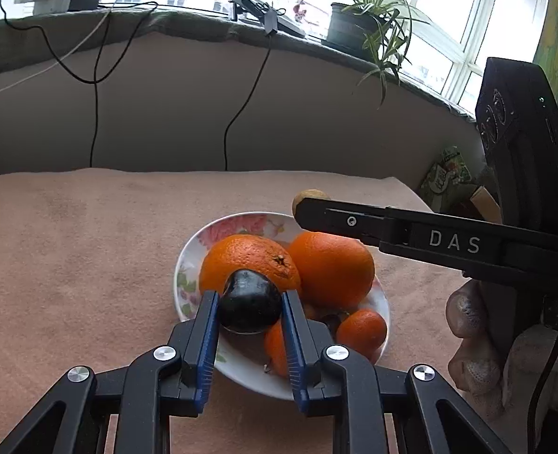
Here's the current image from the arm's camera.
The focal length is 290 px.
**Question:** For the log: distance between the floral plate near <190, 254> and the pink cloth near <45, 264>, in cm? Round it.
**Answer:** 13 cm.

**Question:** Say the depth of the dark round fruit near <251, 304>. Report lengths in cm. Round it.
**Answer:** 11 cm.

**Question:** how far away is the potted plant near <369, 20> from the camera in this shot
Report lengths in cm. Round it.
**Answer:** 43 cm.

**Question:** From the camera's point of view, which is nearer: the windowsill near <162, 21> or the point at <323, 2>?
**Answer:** The windowsill near <162, 21>.

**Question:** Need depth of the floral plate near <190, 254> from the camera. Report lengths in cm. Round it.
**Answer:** 22 cm.

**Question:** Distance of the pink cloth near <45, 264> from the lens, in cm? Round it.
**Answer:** 19 cm.

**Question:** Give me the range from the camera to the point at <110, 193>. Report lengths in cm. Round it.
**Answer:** 28 cm.

